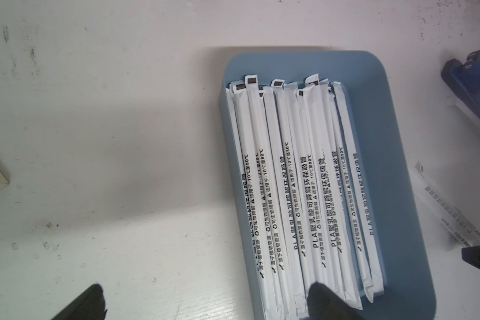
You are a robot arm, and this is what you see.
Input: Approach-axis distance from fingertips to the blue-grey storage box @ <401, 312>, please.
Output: about 72 millimetres
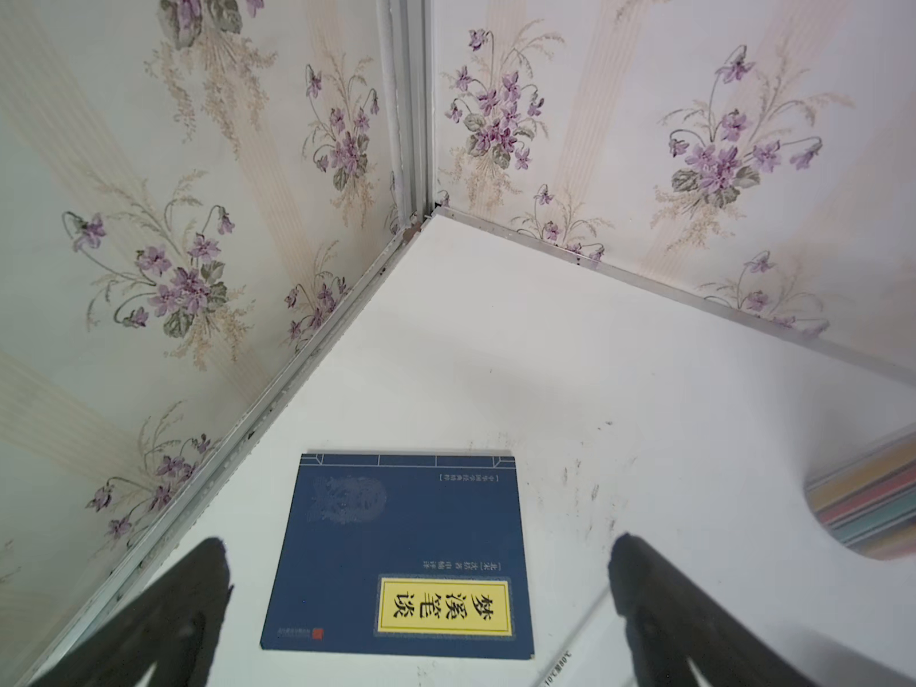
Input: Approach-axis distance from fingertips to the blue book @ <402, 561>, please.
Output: about 121 millimetres
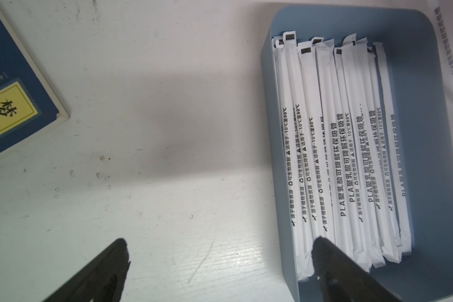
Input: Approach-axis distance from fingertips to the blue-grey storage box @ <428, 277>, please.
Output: about 53 millimetres
